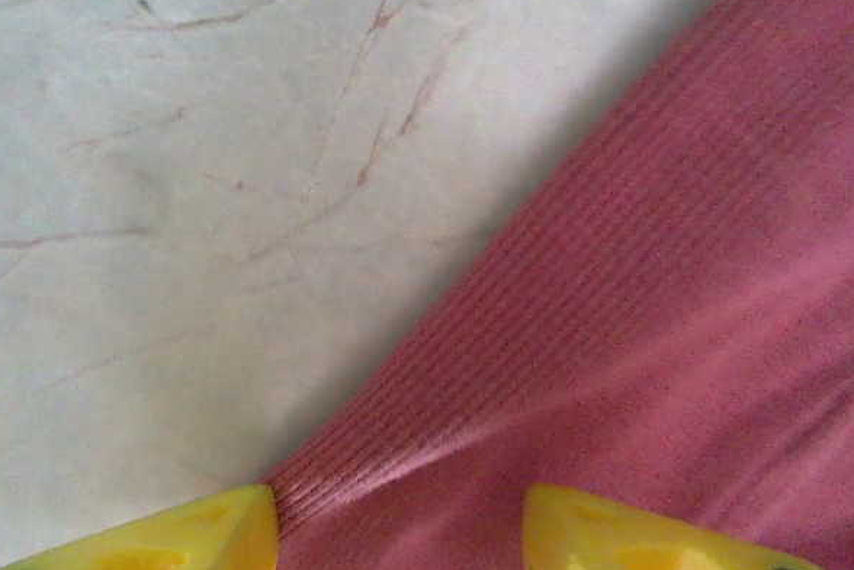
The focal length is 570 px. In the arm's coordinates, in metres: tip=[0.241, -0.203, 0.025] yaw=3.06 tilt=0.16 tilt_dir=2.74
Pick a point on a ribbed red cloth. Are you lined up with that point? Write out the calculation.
Ribbed red cloth: pixel (654, 346)
Going straight down, the gripper lands at: (400, 514)
Error right in the image ≈ 0.033 m
Error up in the image ≈ 0.033 m
Image right, in the arm's axes = (cos(yaw), sin(yaw)) = (cos(3.06), sin(3.06)) = (-0.997, 0.082)
Image up, in the arm's axes = (-sin(yaw), cos(yaw)) = (-0.082, -0.997)
Move = error right · image right + error up · image up = 0.033 · (-0.997, 0.082) + 0.033 · (-0.082, -0.997) = (-0.036, -0.030) m
Target = tip + move = (0.241, -0.203) + (-0.036, -0.030) = (0.205, -0.233) m
Distance to move = √((-0.036)² + (-0.030)²) = 0.047 m
Lined up (within 0.02 m)? 0.047 ≥ 0.02, so no
